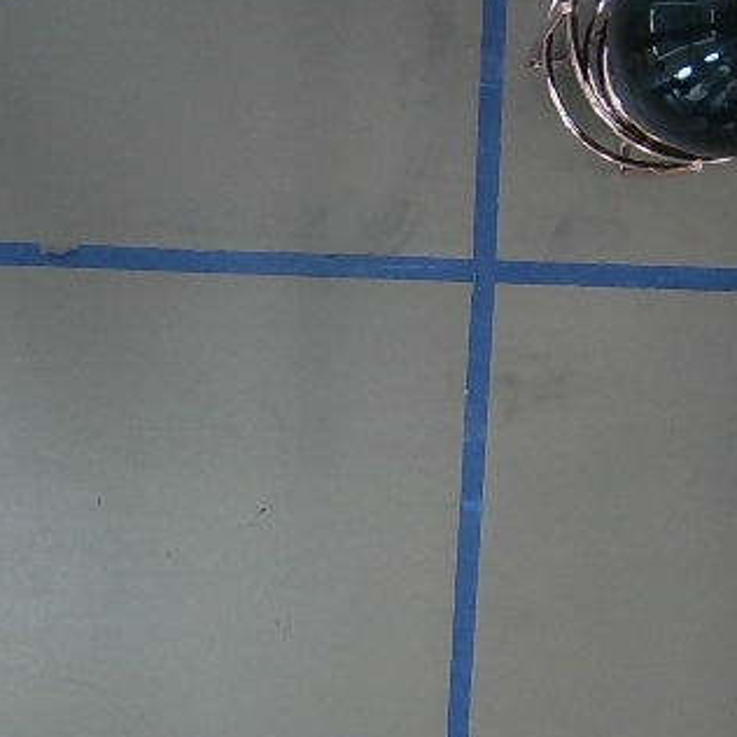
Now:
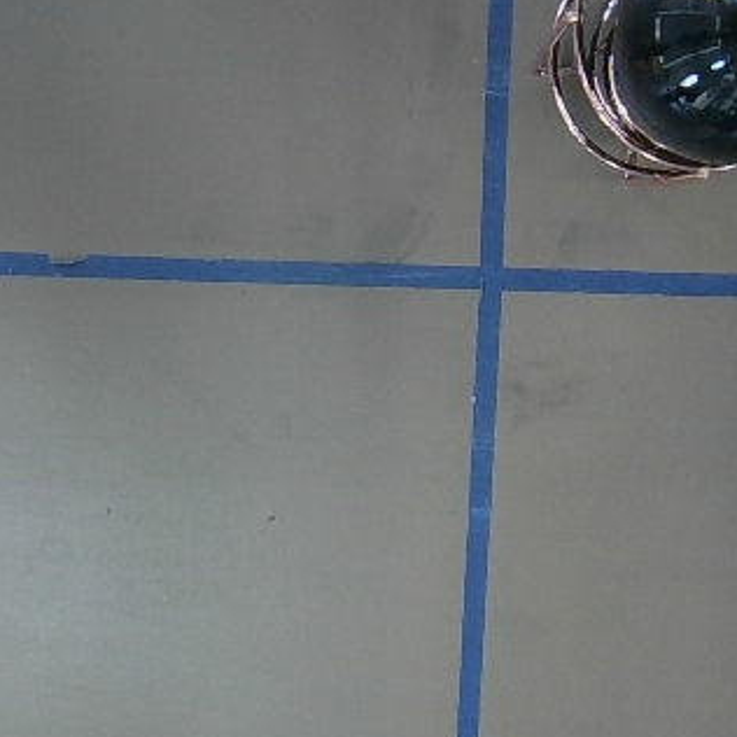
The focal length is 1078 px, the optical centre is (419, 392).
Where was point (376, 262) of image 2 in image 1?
[369, 254]
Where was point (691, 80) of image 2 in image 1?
[685, 72]
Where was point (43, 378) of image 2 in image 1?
[33, 369]
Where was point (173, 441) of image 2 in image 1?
[164, 433]
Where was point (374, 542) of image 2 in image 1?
[365, 534]
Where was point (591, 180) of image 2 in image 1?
[584, 173]
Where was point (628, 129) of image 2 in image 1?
[622, 121]
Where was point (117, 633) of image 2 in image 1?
[107, 625]
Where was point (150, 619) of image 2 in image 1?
[140, 611]
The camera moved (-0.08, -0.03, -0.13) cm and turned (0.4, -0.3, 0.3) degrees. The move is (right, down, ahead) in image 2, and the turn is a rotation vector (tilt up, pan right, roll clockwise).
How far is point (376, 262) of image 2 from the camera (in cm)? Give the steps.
Same point in image 1: (369, 254)
Lens distortion: small
Without the rotation = (369, 254) rotated by (-0.4, 0.3, -0.3) degrees = (374, 262)
Shift in x = 374 − 376 = -2 px, too small to triangulate
Depth by eye ≈ 46.4 cm
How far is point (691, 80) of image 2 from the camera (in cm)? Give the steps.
Same point in image 1: (685, 72)
Lens distortion: small
Without the rotation = (685, 72) rotated by (-0.4, 0.3, -0.3) degrees = (689, 78)
Shift in x = 689 − 691 = -2 px, too small to triangulate
Depth by eye ≈ 28.8 cm
